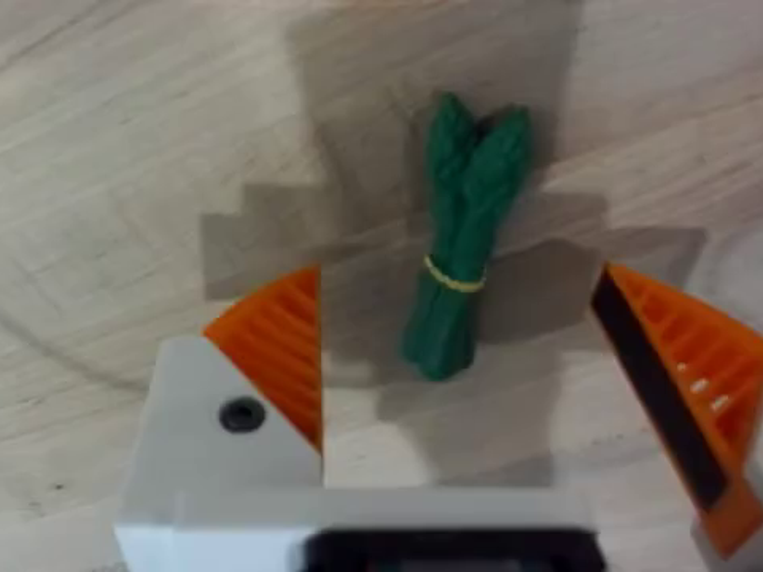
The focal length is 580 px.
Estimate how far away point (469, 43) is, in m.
0.174
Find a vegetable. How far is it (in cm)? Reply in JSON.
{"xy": [463, 235], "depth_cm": 18.4}
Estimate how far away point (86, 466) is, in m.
0.249
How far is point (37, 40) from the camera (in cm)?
17.2
